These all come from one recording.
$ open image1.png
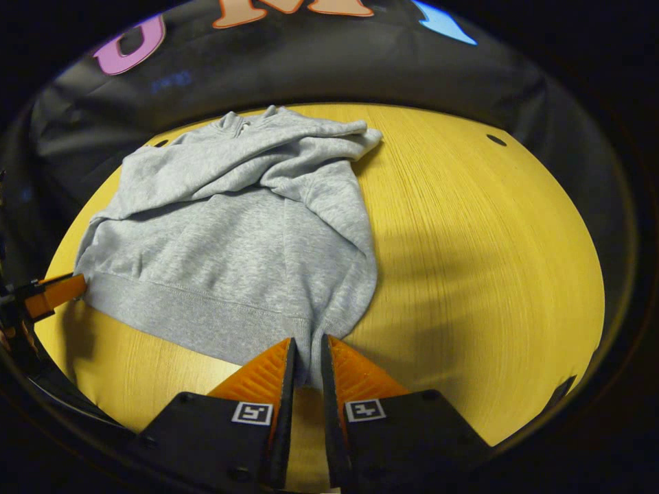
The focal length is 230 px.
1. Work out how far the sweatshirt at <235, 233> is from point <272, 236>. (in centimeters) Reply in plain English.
Around 3.9 cm.
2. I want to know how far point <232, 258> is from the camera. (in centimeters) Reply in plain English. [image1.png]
I'd say 18.1 cm.
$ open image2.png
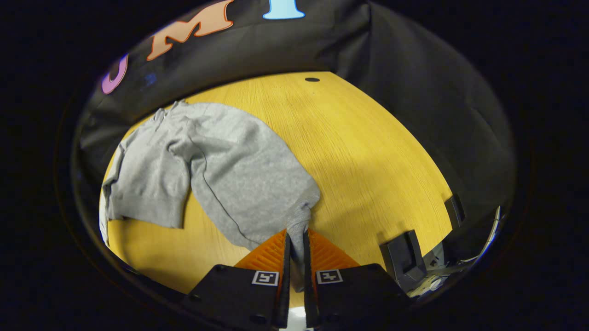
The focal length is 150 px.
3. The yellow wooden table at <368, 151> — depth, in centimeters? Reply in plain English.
Estimated at 24.2 cm.
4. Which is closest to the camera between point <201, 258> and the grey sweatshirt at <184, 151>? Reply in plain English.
Point <201, 258> is in front.
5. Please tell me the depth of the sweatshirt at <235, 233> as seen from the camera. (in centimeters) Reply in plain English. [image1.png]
That's 19.7 cm.
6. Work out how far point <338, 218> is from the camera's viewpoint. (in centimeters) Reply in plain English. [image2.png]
It's about 17.7 cm away.
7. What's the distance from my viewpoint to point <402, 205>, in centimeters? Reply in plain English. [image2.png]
It's 17.7 cm away.
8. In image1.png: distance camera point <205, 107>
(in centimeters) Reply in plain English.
That's 42.8 cm.
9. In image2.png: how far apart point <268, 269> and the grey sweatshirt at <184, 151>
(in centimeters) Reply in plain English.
I'd say 23.2 cm.
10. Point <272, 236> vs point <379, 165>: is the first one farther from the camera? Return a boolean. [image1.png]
false
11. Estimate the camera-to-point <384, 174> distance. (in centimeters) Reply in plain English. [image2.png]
Close to 21.2 cm.
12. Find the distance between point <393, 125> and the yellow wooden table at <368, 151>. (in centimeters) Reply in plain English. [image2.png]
~14.7 cm
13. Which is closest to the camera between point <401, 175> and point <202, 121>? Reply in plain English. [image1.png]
Point <401, 175> is closer to the camera.
